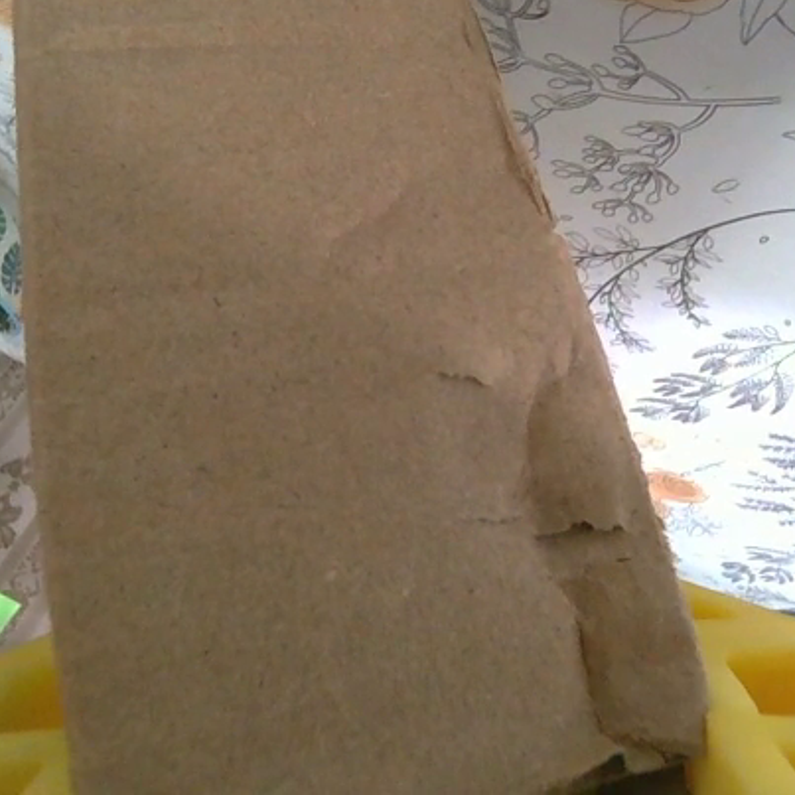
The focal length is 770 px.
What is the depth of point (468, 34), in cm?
7.8
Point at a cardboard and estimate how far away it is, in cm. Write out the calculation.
Pixel: (290, 342)
Opposite edges: (25, 337), (586, 302)
Size in pixels = sqrt((586 - 25)**2 + (337 - 302)**2) = 562 px
True size ~ 4.8 cm
Depth = focal length * true size / size in pixels = 770 * 4.8 / 562 = 6.6 cm
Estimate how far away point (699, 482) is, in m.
0.323
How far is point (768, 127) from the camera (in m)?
0.165
